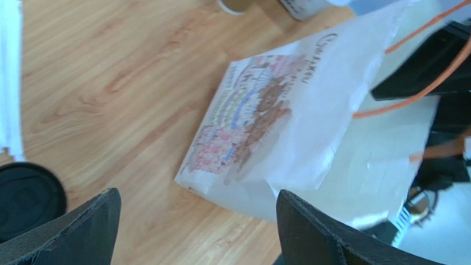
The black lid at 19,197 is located 25.0 cm from the end effector's fingertips.
